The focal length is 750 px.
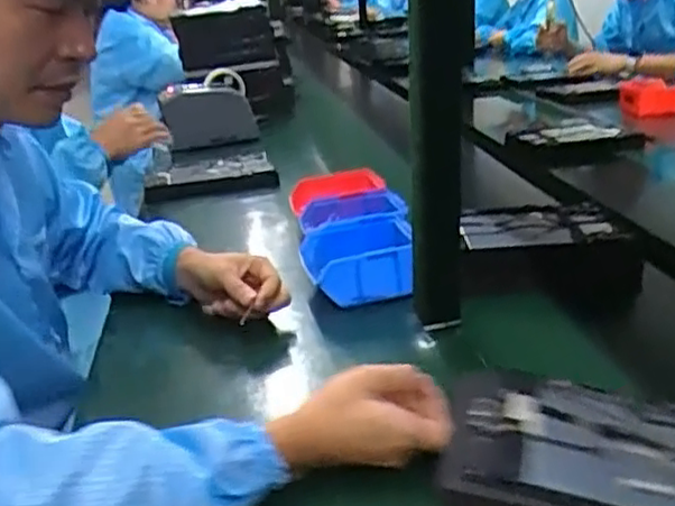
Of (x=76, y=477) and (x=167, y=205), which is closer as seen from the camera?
(x=76, y=477)

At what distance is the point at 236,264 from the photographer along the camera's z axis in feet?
2.806

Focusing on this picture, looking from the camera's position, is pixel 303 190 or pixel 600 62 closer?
pixel 303 190

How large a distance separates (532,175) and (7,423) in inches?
49.11

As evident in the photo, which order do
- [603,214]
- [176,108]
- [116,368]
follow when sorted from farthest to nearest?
[176,108] → [603,214] → [116,368]

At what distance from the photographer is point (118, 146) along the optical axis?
4.272 ft

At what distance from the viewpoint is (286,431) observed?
56.3 cm

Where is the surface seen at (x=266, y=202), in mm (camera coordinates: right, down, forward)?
(-125, -89, 1319)

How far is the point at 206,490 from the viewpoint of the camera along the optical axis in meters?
0.507

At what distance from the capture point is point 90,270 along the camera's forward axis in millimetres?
974

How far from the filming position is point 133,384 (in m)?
0.839

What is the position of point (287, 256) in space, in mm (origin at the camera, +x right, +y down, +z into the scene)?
(-71, 5, 1073)

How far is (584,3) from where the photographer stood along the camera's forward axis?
2206 millimetres

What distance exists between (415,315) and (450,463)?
31.3 centimetres

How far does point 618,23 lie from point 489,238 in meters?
1.605

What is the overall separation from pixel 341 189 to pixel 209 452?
63.8 centimetres

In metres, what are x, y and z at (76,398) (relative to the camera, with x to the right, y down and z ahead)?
(-0.288, 0.161, 0.834)

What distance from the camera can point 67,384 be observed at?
0.821m

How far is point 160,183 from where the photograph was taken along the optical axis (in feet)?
4.719

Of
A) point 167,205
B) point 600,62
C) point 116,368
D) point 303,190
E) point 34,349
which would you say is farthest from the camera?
point 600,62

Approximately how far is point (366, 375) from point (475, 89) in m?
1.790

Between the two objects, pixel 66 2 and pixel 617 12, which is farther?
pixel 617 12

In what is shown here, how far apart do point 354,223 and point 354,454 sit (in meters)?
0.459
